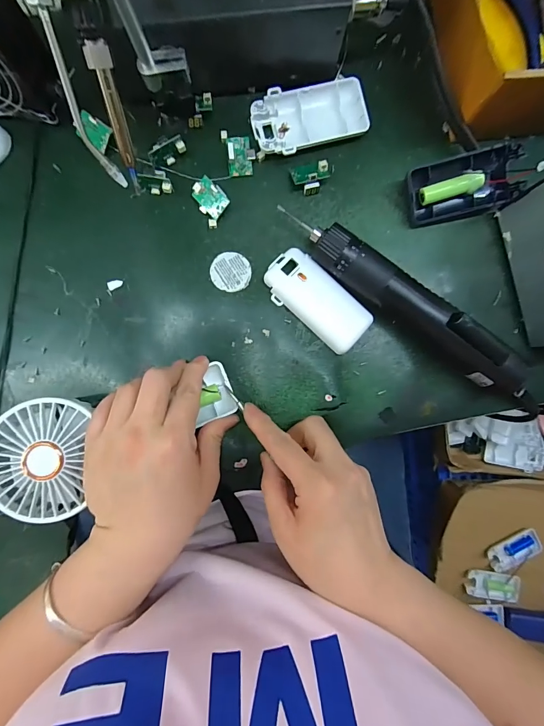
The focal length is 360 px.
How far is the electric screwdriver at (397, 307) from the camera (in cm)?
28.8
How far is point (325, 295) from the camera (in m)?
0.289
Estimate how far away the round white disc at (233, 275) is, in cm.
30.0
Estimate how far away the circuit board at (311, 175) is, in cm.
30.1
